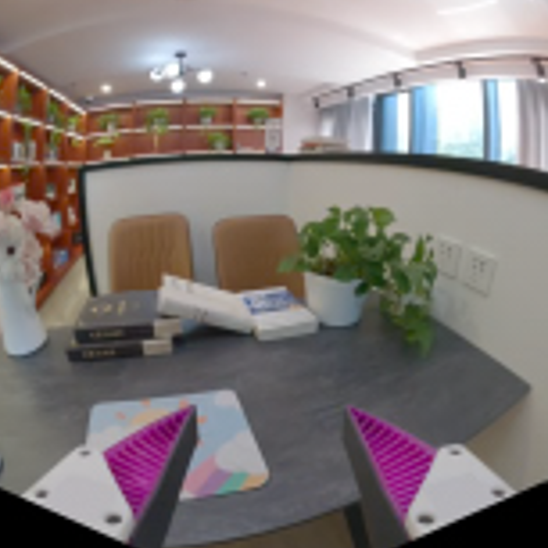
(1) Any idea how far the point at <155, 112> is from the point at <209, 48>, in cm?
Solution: Close to 196.6 cm.
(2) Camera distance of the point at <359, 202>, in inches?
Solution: Close to 42.9 in.
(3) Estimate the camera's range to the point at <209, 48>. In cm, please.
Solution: 236.0 cm, roughly.
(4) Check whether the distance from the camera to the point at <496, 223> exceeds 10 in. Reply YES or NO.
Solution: YES
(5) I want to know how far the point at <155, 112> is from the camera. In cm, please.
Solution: Depth: 395.3 cm.
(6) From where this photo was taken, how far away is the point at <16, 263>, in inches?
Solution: About 18.0 in.
